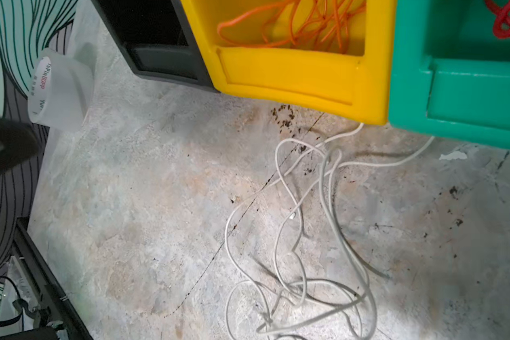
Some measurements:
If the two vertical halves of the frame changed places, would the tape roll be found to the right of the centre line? Yes
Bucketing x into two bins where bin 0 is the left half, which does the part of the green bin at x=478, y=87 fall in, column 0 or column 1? Column 1
